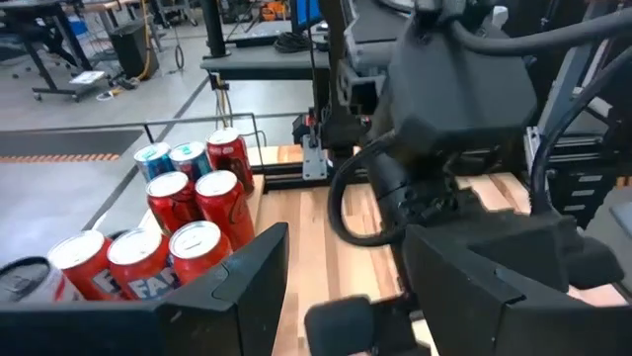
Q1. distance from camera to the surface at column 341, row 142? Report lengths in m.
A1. 0.616

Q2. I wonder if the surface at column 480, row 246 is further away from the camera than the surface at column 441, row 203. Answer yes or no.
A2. No.

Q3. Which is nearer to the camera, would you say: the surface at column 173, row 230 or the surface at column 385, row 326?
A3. surface at column 385, row 326

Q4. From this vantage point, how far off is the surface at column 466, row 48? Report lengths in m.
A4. 0.145

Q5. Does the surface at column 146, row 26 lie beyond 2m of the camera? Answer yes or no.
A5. Yes.

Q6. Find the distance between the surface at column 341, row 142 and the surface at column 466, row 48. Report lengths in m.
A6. 0.471

